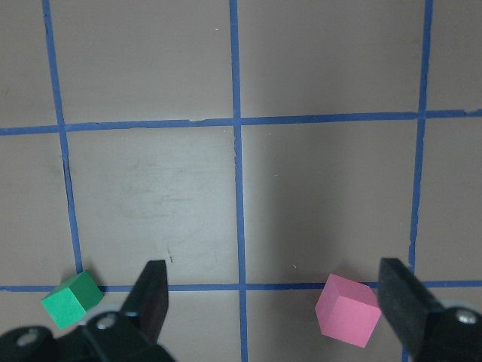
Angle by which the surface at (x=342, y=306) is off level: 6°
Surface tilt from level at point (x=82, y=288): 89°
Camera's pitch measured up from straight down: 12°
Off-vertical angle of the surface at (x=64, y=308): 88°
